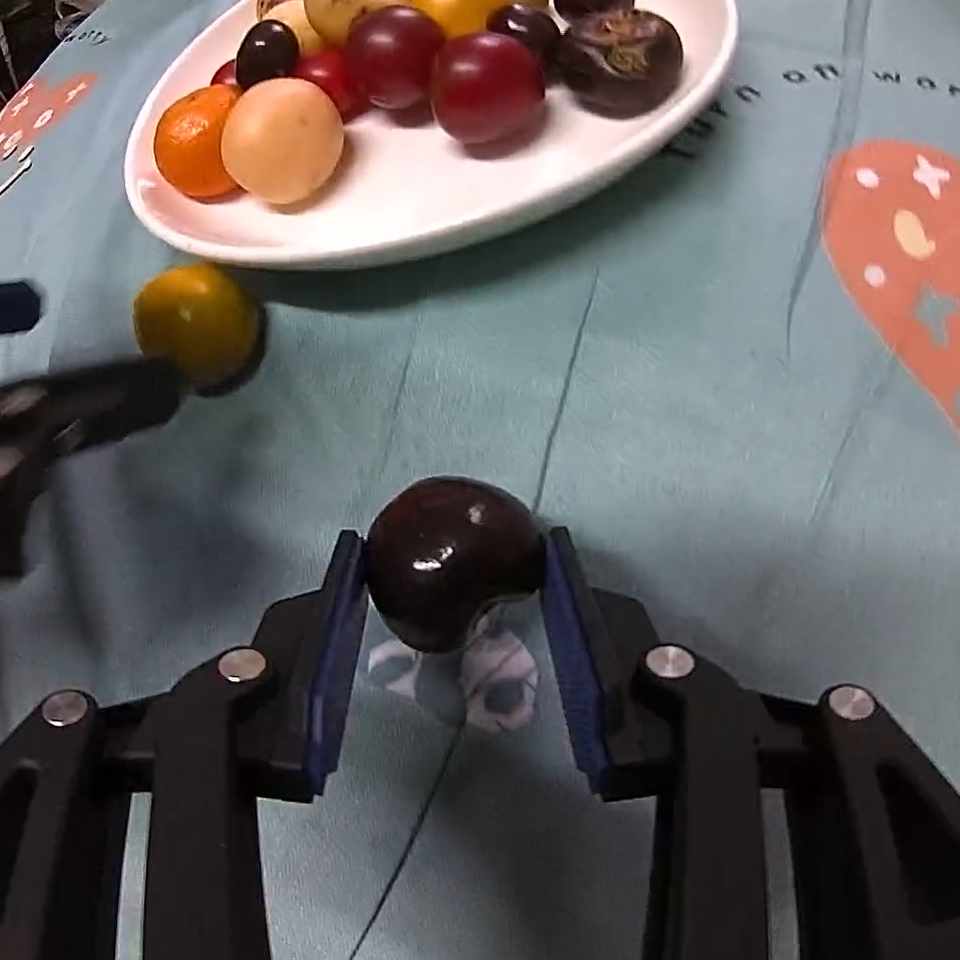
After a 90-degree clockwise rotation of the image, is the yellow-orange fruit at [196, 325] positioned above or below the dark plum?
above

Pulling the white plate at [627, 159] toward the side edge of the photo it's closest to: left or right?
right

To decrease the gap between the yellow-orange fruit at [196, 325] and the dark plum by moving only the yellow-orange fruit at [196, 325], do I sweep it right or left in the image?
right

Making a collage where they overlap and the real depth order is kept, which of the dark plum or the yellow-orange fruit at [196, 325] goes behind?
the yellow-orange fruit

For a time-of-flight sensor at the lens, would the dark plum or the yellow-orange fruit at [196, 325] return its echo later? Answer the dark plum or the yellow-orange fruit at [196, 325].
the yellow-orange fruit

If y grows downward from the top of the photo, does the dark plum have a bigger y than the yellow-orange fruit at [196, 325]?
yes

